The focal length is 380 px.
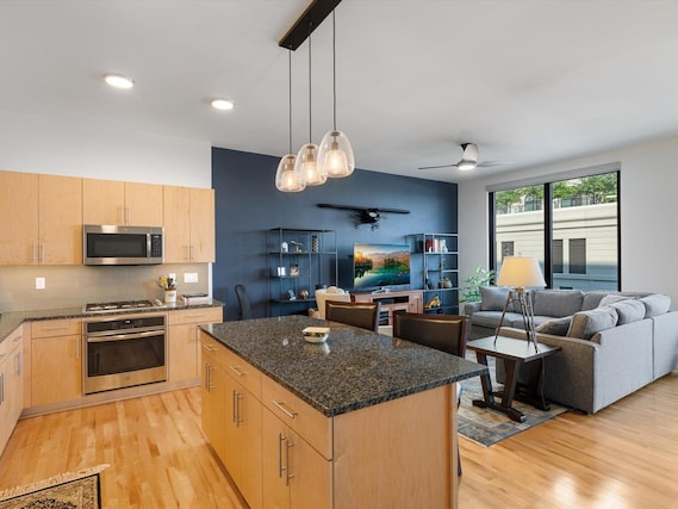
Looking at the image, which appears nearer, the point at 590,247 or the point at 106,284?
the point at 106,284

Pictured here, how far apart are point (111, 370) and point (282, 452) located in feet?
8.86

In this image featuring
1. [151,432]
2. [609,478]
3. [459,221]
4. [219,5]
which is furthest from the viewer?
[459,221]

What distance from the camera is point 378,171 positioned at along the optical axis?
20.4 ft

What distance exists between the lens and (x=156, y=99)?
127 inches

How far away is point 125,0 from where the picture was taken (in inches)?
77.1

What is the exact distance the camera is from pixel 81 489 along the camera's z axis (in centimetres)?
219

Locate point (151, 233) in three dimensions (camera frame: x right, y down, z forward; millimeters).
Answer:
(-1943, -221, 3830)

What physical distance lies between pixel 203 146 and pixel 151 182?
0.76 metres

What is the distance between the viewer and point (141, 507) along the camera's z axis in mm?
2063

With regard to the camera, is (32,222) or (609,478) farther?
(32,222)

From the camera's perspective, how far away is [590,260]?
225 inches

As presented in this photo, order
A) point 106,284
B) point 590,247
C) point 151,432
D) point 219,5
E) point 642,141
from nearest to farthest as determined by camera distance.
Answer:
point 219,5 → point 151,432 → point 106,284 → point 642,141 → point 590,247

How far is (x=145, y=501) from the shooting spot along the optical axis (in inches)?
83.0

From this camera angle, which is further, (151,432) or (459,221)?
(459,221)

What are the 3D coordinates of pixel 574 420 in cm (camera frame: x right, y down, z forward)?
(195, 138, 321)

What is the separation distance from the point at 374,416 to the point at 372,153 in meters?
4.24

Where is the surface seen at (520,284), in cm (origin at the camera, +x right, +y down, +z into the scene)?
(159, 26, 338)

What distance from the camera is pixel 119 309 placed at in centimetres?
351

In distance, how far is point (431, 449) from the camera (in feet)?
5.09

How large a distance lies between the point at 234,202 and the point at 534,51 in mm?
3506

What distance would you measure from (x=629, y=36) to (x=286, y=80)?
230 centimetres

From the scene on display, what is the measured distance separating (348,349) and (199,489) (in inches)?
49.9
